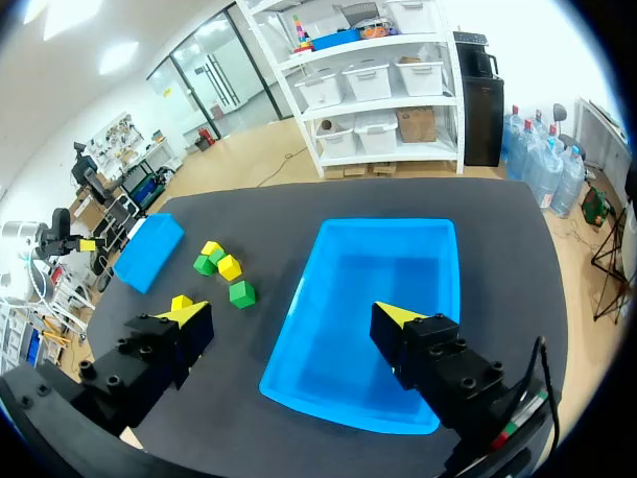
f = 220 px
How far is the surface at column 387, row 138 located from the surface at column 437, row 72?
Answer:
It's about 0.58 m.
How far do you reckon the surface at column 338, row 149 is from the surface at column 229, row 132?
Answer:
Roughly 3.29 m in a straight line.
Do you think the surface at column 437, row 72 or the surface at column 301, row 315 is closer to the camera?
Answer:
The surface at column 301, row 315 sits closer.
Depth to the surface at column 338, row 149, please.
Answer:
I'd say 1.51 m.
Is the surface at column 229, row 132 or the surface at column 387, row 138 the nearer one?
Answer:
The surface at column 387, row 138 sits closer.
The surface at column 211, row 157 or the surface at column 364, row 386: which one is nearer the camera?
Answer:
The surface at column 364, row 386 is nearer the lens.
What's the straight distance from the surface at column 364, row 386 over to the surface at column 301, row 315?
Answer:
Roughly 0.12 m in a straight line.
